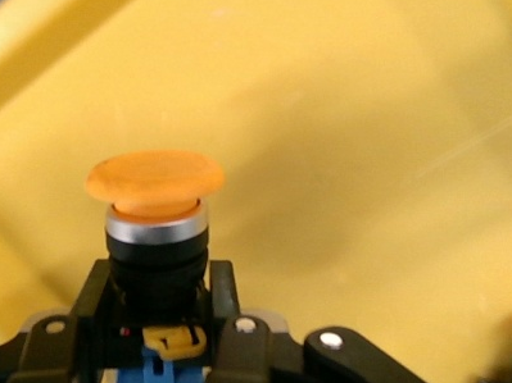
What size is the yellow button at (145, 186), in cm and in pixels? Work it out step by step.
Actual span ≈ 3.7 cm
Edge pixels: (91, 194), (222, 175)
Span in the image = √((222 - 91)² + (194 - 175)²) = 132 px
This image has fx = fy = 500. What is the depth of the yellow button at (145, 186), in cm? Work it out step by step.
Depth = focal length · actual span / span in the image = 500 · 3.7 / 132 = 14.0 cm
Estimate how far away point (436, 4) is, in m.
0.181
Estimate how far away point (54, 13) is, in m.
0.166
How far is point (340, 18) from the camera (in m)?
0.184
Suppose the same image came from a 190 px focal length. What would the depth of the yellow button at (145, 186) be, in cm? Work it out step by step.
Depth = focal length · actual span / span in the image = 190 · 3.7 / 132 = 5.3 cm
